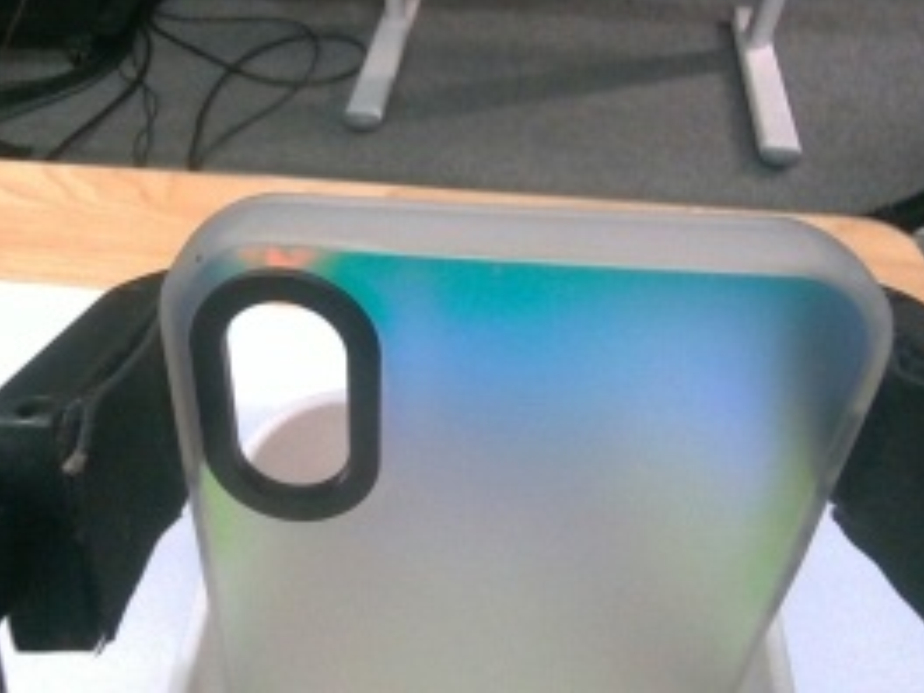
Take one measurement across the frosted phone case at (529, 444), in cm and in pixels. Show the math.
Physical span ≈ 6.6 cm
Edge pixels: (183, 444), (848, 444)
Apparent span = 848 - 183 = 665 px
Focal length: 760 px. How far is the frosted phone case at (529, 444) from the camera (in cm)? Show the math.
Distance from the camera = focal length * physical span / apparent span = 760 * 6.6 / 665 = 7.5 cm
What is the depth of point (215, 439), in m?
0.077
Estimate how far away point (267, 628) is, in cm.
8.8
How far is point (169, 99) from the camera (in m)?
1.494
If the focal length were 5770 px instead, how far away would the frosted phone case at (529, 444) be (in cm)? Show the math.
Distance from the camera = focal length * physical span / apparent span = 5770 * 6.6 / 665 = 57.3 cm
